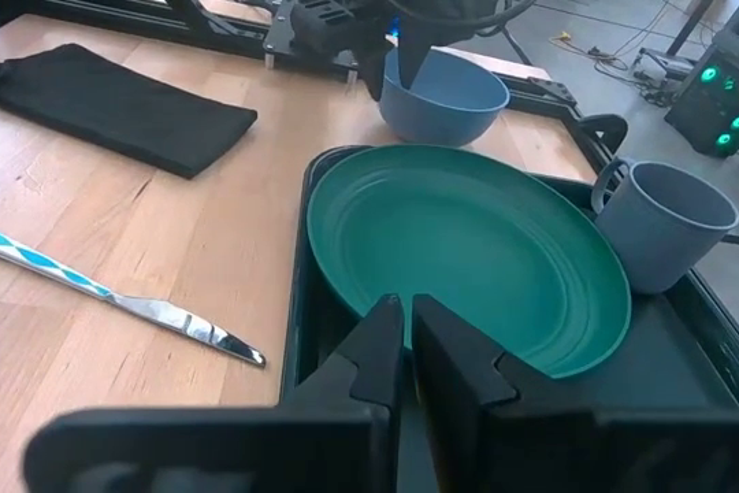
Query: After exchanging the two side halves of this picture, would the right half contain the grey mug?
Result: No
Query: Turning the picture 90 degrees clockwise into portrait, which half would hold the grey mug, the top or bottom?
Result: Bottom
